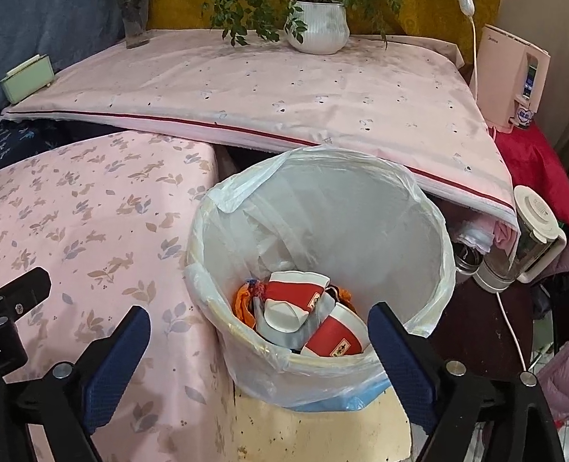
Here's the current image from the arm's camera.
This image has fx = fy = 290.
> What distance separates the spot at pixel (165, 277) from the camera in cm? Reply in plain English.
From the lens, the spot at pixel (165, 277) is about 24.1 cm away.
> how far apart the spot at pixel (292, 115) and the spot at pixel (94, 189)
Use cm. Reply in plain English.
Between the spot at pixel (292, 115) and the spot at pixel (94, 189), the distance is 28.8 cm.
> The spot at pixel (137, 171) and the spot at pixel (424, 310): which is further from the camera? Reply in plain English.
Of the two, the spot at pixel (137, 171) and the spot at pixel (424, 310), the farther is the spot at pixel (137, 171).
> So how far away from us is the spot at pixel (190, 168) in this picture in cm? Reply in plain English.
The z-distance from the camera to the spot at pixel (190, 168) is 35.3 cm.
